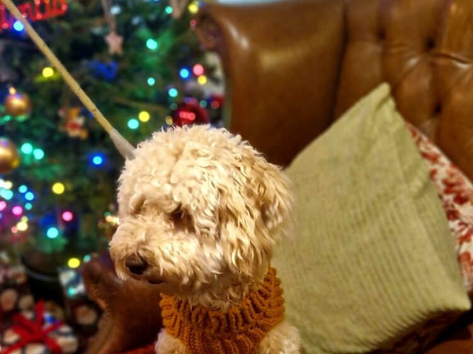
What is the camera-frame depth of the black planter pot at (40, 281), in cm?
217.0
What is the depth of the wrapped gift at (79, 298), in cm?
182.4
